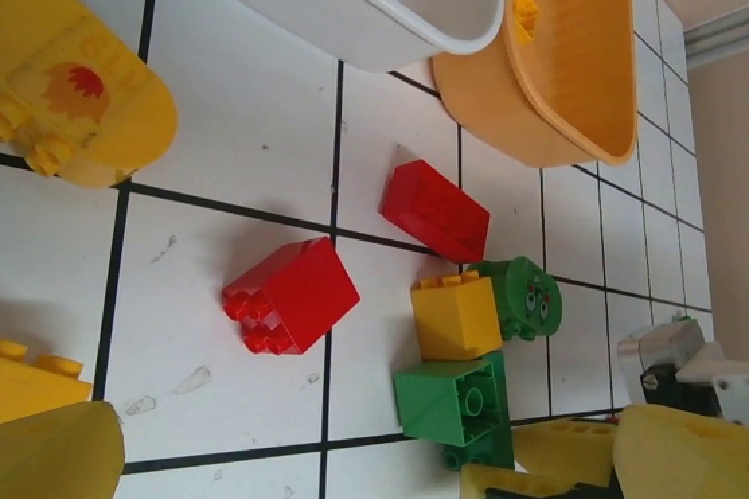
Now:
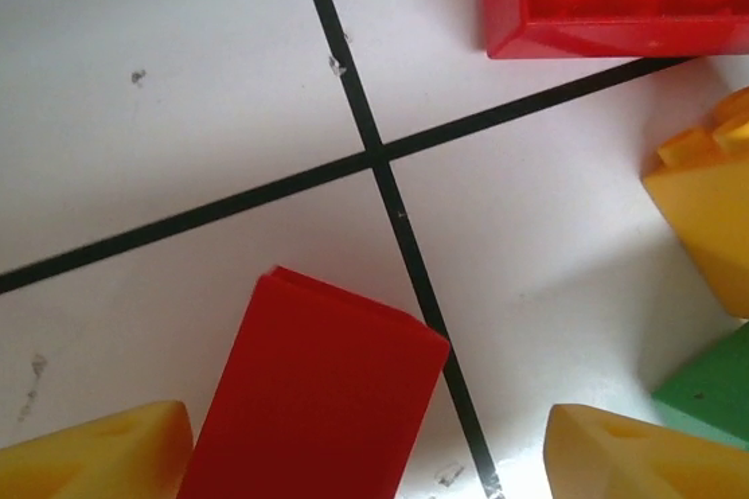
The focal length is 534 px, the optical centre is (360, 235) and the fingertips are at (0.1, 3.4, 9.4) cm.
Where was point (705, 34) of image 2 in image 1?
[449, 246]
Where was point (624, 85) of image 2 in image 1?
[416, 253]
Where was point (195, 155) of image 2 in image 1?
[271, 190]
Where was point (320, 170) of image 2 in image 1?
[312, 224]
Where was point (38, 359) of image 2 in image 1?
[173, 238]
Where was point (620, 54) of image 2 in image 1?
[421, 240]
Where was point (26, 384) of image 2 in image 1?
[163, 246]
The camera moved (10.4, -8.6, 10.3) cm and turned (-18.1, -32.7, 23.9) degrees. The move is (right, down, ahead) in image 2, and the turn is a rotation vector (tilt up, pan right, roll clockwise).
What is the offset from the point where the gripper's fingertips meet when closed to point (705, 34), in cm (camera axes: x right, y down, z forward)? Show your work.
In image 1: (449, 246)
Lens distortion: small
Without the rotation = (449, 246) rotated by (18.1, 32.7, -23.9) degrees = (806, -90)
Shift in y = -90 - 34 = -124 px
Pixels from centre = -90 - 235 = -325 px
Depth = (focal length * move down - pixels from centre * move ahead) / shift = (534 * (-8.6) - (-325) * 10.3) / (-124) = (-4592.4 - (-3347.5)) / (-124) = -1244.9 / (-124) = 10.0 cm
Right of the camera = (x - centre x) * depth / focal length = (705 - 360) * 10.0 / 534 = 6.5 cm
Down from the camera = (y - centre y) * depth / focal length = (34 - 235) * 10.0 / 534 = -3.8 cm
From the fingertips = (right, down, depth) - fingertips = (6.5, -3.8, 10.0) - (0.1, 3.4, 9.4) = (6.4, -7.2, 0.6) cm
Between the fingers? no
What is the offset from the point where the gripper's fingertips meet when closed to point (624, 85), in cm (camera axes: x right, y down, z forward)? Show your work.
In image 1: (416, 253)
Lens distortion: small
Without the rotation = (416, 253) rotated by (18.1, 32.7, -23.9) degrees = (754, -52)
Shift in y = -52 - 85 = -137 px
Pixels from centre = -52 - 235 = -287 px
Depth = (focal length * move down - pixels from centre * move ahead) / shift = (534 * (-8.6) - (-287) * 10.3) / (-137) = (-4592.4 - (-2956.1)) / (-137) = -1636.3 / (-137) = 11.9 cm
Right of the camera = (x - centre x) * depth / focal length = (624 - 360) * 11.9 / 534 = 5.9 cm
Down from the camera = (y - centre y) * depth / focal length = (85 - 235) * 11.9 / 534 = -3.3 cm
From the fingertips = (right, down, depth) - fingertips = (5.9, -3.3, 11.9) - (0.1, 3.4, 9.4) = (5.8, -6.7, 2.5) cm
Between the fingers? no
